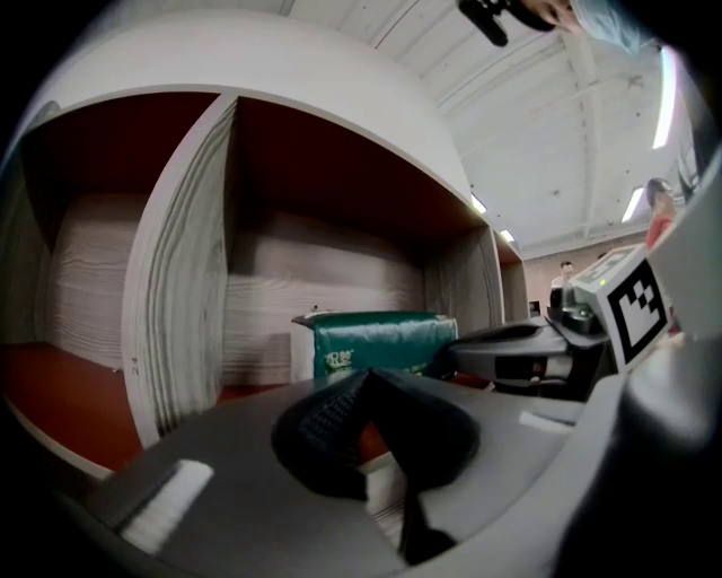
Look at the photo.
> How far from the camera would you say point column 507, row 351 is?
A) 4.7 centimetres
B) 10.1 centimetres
B
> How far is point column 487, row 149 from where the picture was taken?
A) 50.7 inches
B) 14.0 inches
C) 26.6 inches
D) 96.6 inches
A
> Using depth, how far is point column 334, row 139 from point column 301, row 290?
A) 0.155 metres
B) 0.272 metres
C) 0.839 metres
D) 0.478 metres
A
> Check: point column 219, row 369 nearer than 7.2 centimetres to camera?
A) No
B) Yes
A
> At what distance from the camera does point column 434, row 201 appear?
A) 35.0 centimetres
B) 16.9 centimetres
B
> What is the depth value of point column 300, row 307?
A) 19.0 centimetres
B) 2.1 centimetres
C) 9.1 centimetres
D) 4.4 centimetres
A
